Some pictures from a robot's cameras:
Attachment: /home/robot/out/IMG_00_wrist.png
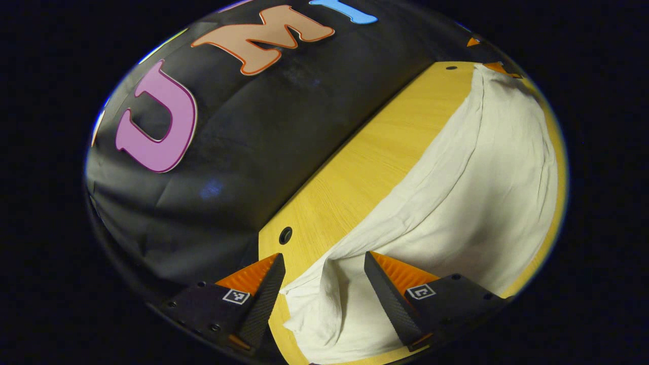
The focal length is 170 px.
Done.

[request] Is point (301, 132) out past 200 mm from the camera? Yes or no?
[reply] Yes
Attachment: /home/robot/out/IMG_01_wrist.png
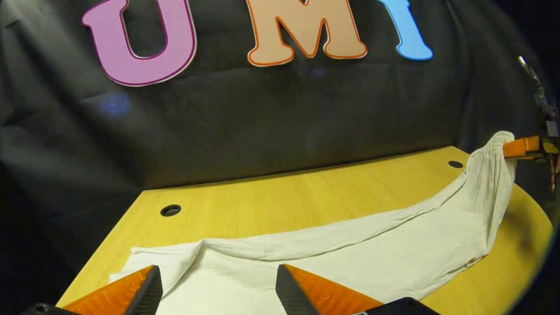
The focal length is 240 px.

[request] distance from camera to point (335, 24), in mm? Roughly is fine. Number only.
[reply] 478
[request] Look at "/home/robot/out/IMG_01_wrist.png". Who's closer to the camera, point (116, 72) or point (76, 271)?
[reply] point (116, 72)
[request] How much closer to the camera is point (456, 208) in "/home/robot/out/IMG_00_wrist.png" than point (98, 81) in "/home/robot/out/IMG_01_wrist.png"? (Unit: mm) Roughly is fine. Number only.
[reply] 275
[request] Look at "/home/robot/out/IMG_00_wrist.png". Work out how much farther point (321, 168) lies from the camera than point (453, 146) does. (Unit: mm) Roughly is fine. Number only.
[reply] 254
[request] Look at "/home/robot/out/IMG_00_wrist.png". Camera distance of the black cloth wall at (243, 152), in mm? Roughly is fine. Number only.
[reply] 336
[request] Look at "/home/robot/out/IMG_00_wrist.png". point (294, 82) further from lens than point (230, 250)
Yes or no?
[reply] No
